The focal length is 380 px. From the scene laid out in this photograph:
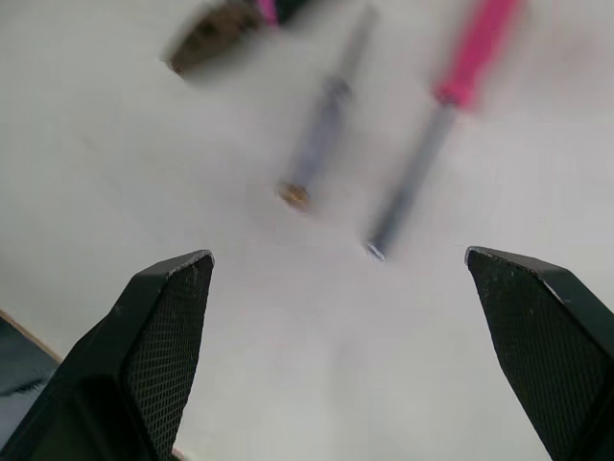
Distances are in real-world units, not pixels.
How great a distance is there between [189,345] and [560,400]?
73 millimetres

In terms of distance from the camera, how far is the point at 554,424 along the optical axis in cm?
6.7

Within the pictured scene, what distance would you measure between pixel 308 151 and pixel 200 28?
0.087 metres

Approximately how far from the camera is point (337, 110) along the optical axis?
0.189 metres

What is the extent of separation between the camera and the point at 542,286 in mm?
70

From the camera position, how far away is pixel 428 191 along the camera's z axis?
0.578 feet

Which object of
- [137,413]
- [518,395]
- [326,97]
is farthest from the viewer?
[326,97]

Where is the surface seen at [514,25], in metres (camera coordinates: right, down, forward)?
(0.115, -0.113, 0.204)

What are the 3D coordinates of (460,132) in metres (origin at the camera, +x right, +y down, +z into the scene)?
(0.076, -0.049, 0.186)

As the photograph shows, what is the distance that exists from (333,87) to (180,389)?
0.163 meters

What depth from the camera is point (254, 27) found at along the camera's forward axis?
20.2 cm

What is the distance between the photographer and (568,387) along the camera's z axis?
6.3 cm

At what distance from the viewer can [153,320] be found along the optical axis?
0.064 metres

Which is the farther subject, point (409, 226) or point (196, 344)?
point (409, 226)

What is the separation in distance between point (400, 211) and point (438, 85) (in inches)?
2.67

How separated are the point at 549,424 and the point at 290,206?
0.128m

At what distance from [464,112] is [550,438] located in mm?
159

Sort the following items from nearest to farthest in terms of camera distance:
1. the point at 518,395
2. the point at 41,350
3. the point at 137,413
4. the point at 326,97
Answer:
the point at 137,413 < the point at 518,395 < the point at 41,350 < the point at 326,97

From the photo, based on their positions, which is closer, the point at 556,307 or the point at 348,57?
the point at 556,307

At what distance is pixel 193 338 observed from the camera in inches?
3.35

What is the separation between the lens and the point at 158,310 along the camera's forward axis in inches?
2.61

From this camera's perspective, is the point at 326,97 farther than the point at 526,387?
Yes

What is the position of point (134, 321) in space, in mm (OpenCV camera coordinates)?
(-29, 15, 63)
